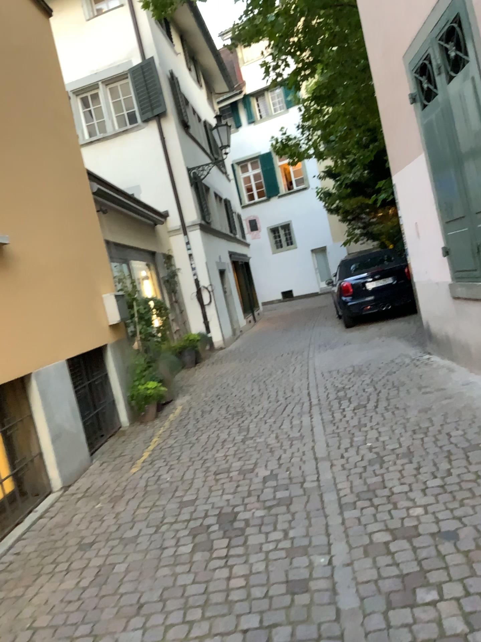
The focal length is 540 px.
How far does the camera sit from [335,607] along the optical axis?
2.15 m

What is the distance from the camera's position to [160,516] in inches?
134

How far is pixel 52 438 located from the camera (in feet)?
14.4

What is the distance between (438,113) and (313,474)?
309cm

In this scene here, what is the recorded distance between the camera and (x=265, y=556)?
265 cm

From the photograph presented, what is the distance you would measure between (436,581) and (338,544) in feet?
1.79

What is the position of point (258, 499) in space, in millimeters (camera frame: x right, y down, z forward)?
(118, 1162, 3373)

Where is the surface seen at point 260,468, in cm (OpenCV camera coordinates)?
(15, 112, 389)

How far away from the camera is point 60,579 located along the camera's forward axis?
285 cm

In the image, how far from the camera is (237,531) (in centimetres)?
298

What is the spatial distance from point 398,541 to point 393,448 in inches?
46.9

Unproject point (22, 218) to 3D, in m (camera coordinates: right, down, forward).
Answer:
(-1.88, -0.83, 4.66)

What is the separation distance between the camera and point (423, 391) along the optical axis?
4852 millimetres

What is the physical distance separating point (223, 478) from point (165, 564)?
1117mm

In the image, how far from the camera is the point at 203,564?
270 centimetres

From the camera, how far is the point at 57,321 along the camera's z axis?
488 cm

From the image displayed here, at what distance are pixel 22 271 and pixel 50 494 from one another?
1814mm
